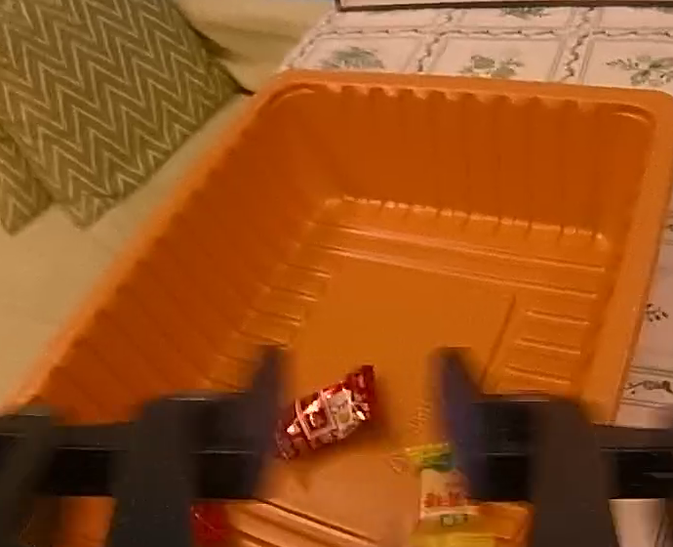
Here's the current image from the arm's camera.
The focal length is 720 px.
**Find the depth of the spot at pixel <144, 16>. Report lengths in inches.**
43 inches.

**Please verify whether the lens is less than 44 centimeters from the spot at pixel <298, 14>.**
No.

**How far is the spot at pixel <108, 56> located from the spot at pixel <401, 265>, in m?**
0.86 meters.

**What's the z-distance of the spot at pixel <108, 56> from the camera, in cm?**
105 centimeters.

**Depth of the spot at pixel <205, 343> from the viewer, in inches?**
13 inches.

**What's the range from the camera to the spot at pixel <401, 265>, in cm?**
35 centimeters.

